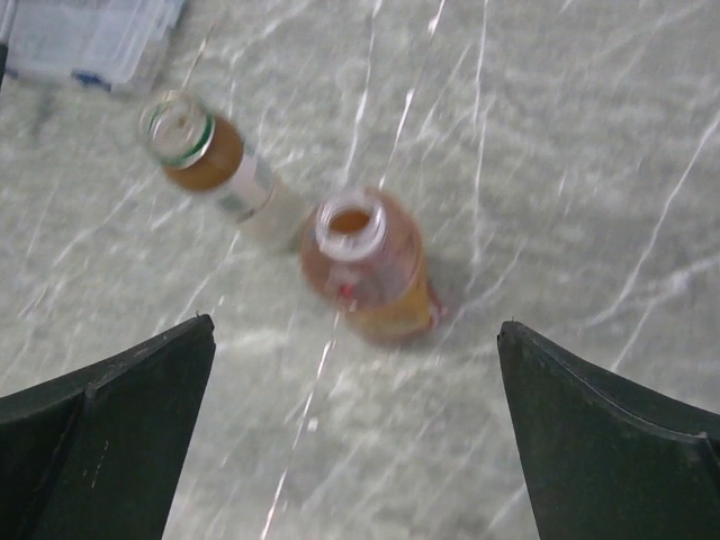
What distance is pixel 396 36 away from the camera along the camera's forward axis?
441 mm

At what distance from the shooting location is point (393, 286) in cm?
24.2

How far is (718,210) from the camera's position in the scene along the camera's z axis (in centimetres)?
34.4

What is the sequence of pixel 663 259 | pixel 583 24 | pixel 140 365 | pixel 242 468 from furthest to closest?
pixel 583 24, pixel 242 468, pixel 663 259, pixel 140 365

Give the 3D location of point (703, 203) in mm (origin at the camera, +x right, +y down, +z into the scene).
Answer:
(252, -49, 348)

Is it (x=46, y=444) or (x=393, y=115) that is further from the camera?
(x=393, y=115)

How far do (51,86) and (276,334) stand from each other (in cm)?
37.7

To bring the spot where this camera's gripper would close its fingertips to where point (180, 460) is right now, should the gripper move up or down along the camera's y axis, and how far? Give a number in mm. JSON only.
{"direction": "down", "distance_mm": 32}

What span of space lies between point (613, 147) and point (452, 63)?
15.2cm

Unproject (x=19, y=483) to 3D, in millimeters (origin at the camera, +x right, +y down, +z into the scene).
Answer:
(-49, 31, 71)

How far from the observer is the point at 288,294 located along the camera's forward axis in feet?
1.313

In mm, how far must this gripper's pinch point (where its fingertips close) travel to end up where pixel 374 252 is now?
78

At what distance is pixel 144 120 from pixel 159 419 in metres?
0.214

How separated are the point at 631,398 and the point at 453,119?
1.173 feet

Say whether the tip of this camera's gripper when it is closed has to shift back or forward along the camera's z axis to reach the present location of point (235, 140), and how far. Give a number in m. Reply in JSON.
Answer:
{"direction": "forward", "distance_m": 0.138}

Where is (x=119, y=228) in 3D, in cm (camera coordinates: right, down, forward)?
(-22.1, -3.8, 45.2)

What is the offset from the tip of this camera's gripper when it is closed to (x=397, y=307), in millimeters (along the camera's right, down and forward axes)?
(22, 2, 104)

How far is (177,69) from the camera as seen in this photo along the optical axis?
1.596ft

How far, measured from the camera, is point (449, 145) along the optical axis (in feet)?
1.320

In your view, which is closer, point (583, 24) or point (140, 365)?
point (140, 365)

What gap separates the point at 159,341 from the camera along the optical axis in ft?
0.399

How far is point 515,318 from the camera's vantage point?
35.6 centimetres

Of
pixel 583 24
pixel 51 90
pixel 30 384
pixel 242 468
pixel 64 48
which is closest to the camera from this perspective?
pixel 242 468

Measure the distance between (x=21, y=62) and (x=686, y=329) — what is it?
0.623m

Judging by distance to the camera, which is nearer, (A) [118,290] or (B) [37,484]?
(B) [37,484]

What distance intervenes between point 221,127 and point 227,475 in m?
0.257

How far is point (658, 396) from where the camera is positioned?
0.086 m
